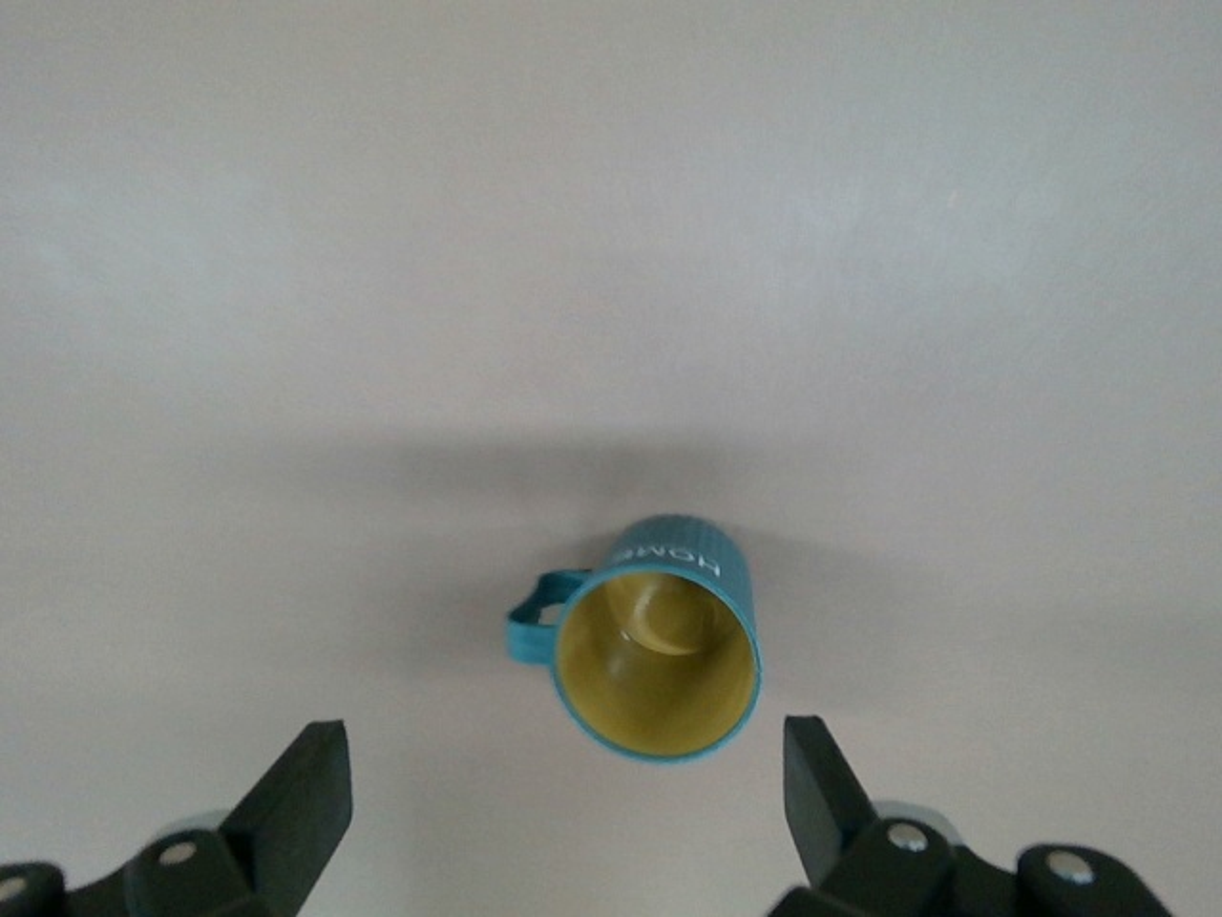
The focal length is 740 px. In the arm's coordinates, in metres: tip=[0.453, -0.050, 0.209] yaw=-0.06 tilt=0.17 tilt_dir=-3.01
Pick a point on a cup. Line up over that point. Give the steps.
Cup: at (652, 648)
Spot straight below the gripper: (645, 552)
Gap right in the image ≈ -0.003 m
Gap up in the image ≈ -0.063 m
Image right, in the arm's axes = (cos(yaw), sin(yaw)) = (cos(-0.06), sin(-0.06)) = (0.998, -0.060)
Image up, in the arm's axes = (-sin(yaw), cos(yaw)) = (0.060, 0.998)
Move = gap right × image right + gap up × image up = -0.003 × (0.998, -0.060) + (-0.063) × (0.060, 0.998) = (-0.007, -0.063) m
Target = tip + move = (0.453, -0.050) + (-0.007, -0.063) = (0.446, -0.113) m
Distance to move = √((-0.007)² + (-0.063)²) = 0.063 m
Lined up to begin with (within 0.02 m)? 0.063 ≥ 0.02, so no
